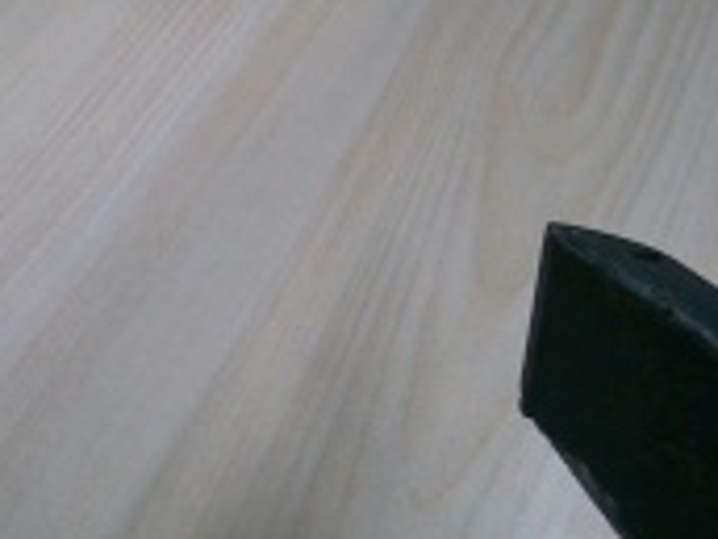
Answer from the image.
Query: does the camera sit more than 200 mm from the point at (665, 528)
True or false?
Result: false
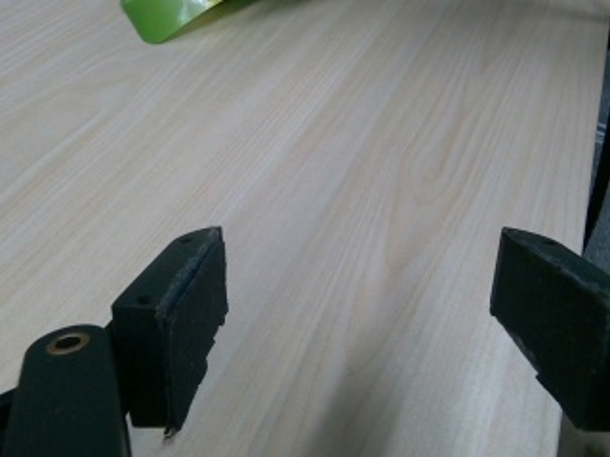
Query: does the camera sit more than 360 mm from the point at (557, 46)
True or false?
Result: false
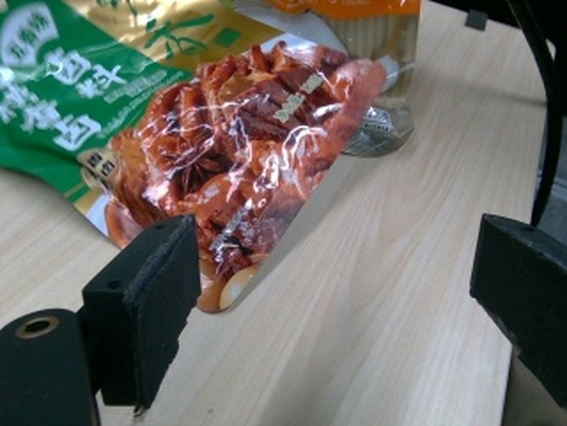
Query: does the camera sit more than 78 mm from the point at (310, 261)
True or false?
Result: true
